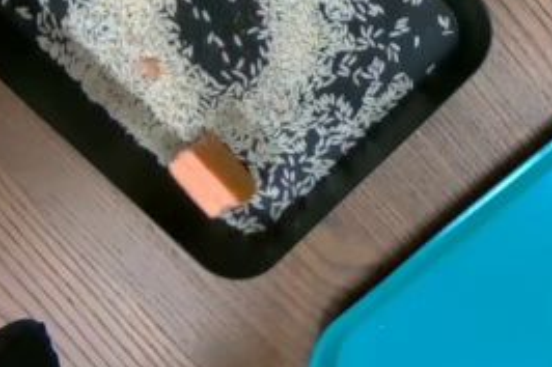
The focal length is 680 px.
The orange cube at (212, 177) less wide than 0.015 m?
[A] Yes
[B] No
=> [B]
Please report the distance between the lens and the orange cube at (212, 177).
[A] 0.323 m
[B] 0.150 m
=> [A]
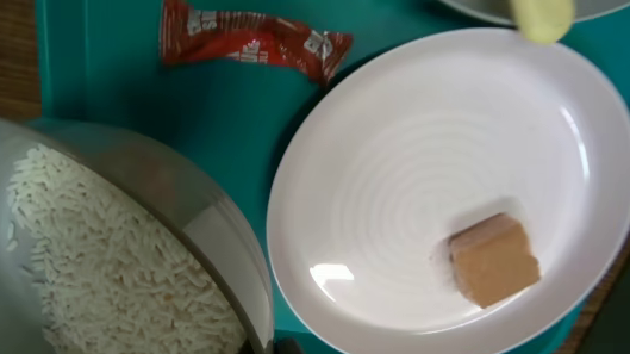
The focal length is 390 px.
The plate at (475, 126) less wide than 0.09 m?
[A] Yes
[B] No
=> [B]
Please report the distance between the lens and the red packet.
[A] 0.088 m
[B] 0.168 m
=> [B]
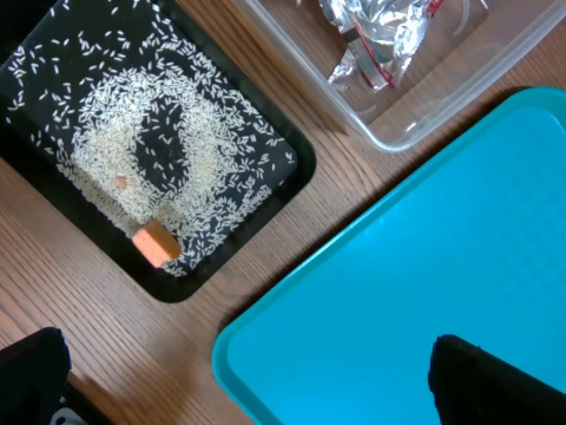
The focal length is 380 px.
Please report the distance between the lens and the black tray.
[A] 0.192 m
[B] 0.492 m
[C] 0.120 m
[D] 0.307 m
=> [D]
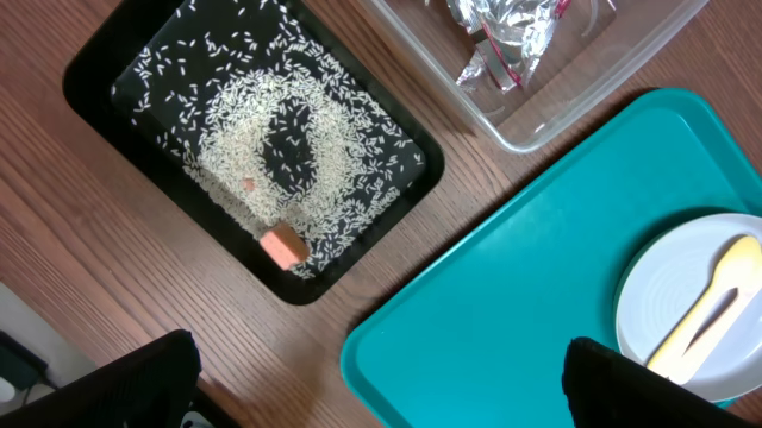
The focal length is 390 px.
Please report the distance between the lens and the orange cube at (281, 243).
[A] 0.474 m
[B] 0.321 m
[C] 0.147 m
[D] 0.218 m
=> [B]
